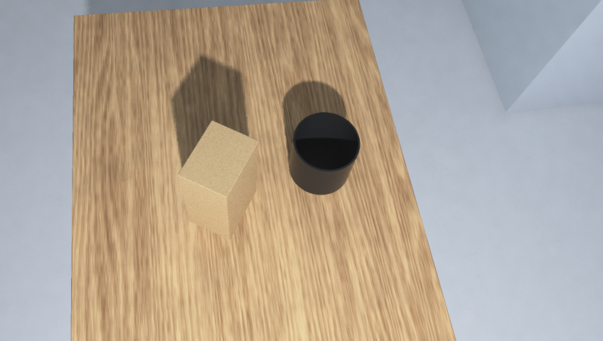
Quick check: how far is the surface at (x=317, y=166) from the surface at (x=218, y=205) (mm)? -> 242mm
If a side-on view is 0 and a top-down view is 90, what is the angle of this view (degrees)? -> 64 deg
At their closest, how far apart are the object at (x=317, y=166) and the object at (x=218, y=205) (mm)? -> 66mm
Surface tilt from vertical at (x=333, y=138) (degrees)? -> 0 deg
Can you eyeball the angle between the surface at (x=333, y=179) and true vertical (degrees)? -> 0 deg
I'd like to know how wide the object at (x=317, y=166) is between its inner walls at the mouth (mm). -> 100mm
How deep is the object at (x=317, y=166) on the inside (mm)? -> 91mm
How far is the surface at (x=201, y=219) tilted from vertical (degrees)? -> 0 deg
